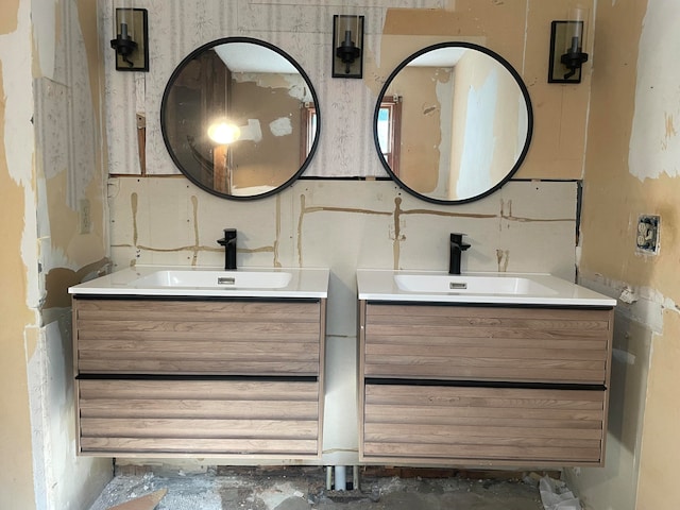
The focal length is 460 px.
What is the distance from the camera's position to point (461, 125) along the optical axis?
1979mm

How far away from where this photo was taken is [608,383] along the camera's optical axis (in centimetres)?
151

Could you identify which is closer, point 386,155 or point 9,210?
point 9,210

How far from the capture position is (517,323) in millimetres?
1514

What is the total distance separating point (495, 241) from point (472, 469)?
1.04 metres

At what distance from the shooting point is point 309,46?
198 centimetres

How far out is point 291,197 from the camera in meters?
2.04

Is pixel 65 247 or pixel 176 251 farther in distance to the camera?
pixel 176 251

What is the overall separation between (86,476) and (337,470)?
1.02m

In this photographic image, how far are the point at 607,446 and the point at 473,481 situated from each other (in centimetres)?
62

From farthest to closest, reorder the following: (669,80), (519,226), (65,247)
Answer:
(519,226) > (65,247) > (669,80)

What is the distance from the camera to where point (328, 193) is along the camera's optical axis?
2.04 meters

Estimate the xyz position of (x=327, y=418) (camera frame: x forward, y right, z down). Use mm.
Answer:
(2117, -56, 747)

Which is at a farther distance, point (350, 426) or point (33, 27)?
point (350, 426)

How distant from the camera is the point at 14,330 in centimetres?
158

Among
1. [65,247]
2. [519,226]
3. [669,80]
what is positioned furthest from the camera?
[519,226]

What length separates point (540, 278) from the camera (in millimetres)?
1954

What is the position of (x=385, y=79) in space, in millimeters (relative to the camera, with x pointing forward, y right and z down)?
(1995, 195, -759)

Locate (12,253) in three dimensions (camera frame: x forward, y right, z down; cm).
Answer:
(156, -111, -1)

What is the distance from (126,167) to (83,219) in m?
0.31

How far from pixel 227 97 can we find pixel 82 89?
1.84ft

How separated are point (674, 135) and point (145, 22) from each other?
2.02 meters

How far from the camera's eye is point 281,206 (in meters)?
2.05
